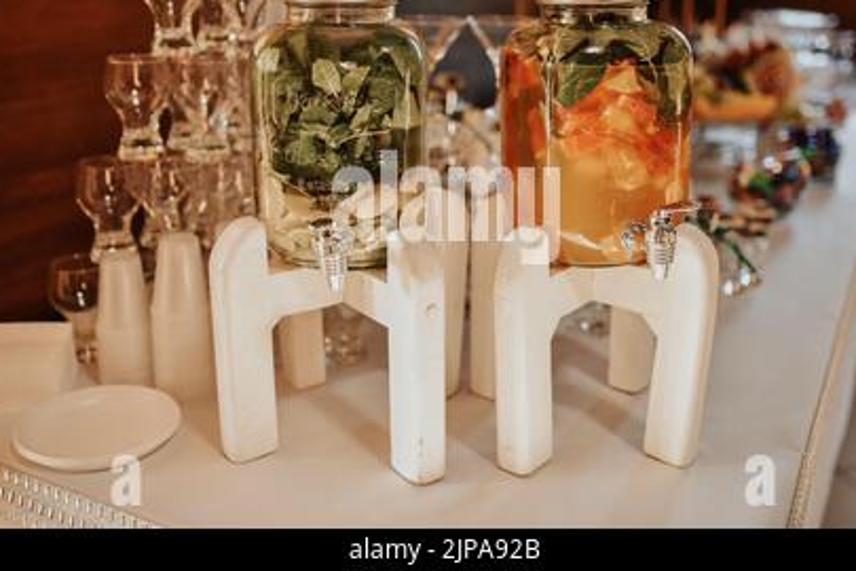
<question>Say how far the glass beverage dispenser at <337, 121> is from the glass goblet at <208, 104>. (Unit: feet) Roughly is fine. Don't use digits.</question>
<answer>one foot</answer>
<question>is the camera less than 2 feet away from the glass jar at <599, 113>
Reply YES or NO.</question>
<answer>NO</answer>
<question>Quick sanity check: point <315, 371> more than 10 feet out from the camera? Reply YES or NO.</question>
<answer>NO</answer>
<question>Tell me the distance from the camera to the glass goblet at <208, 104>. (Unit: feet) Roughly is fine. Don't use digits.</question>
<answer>five feet</answer>
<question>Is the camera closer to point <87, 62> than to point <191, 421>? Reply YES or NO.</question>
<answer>NO</answer>
